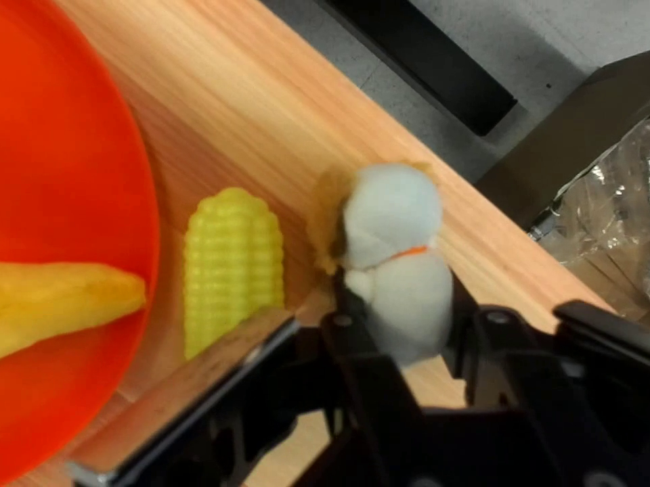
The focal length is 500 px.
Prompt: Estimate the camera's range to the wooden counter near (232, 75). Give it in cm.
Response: 18.6 cm.

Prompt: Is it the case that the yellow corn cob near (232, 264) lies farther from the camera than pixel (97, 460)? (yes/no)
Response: yes

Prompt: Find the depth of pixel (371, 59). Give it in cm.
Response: Depth: 75.9 cm.

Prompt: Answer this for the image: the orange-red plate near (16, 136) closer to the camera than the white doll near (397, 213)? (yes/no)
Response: no

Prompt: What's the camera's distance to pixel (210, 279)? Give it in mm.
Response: 160 mm.

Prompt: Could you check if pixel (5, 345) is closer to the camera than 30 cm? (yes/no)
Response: yes

